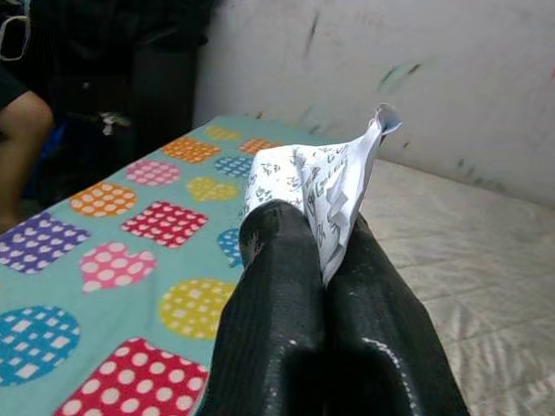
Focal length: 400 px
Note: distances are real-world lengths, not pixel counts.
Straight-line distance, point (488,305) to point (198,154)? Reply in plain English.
Roughly 79.3 centimeters in a straight line.
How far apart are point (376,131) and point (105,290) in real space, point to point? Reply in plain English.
Approximately 65.3 centimeters.
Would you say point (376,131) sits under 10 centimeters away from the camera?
yep
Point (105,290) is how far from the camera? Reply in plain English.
Approximately 64.2 centimeters.
